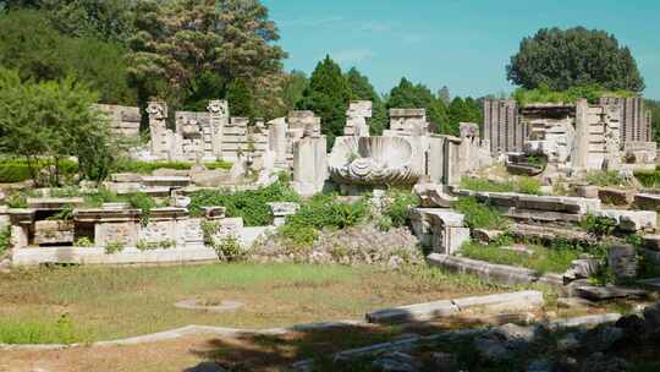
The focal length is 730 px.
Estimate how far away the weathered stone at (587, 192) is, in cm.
1169.5
